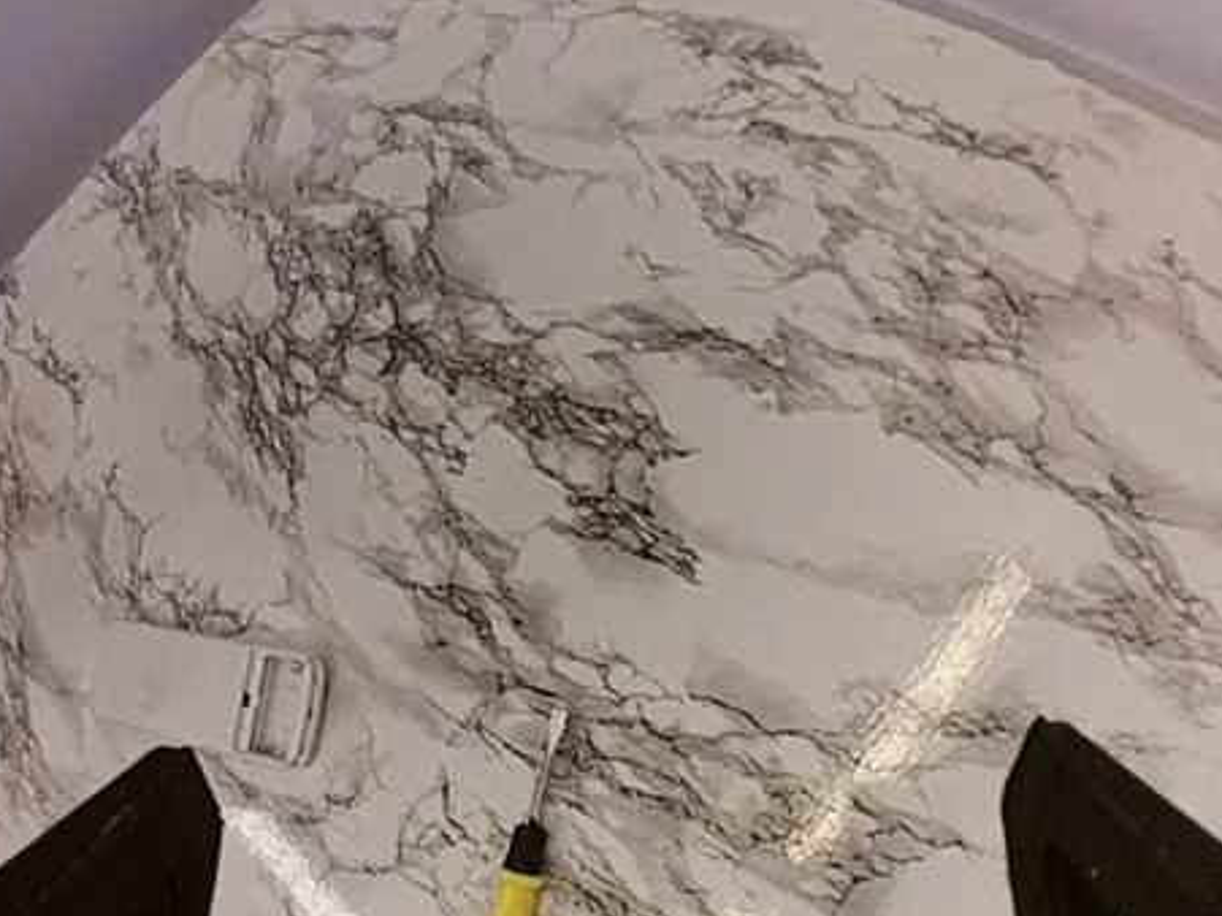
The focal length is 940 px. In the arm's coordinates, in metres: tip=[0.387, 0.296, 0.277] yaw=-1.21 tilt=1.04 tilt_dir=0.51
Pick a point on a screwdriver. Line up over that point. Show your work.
Screwdriver: at (521, 873)
Where the gripper would land: (779, 830)
Offset right in the image: about -0.096 m
Offset up in the image: about -0.015 m
Image right, in the arm's axes = (cos(yaw), sin(yaw)) = (cos(-1.21), sin(-1.21)) = (0.353, -0.936)
Image up, in the arm's axes = (-sin(yaw), cos(yaw)) = (0.936, 0.353)
Move = offset right * image right + offset up * image up = -0.096 * (0.353, -0.936) + (-0.015) * (0.936, 0.353) = (-0.048, 0.085) m
New position = tip + move = (0.387, 0.296) + (-0.048, 0.085) = (0.339, 0.381) m
Distance to move = sqrt((-0.048)^2 + 0.085^2) = 0.098 m
Lined up to begin with (within 0.02 m)? 0.098 >= 0.02, so no
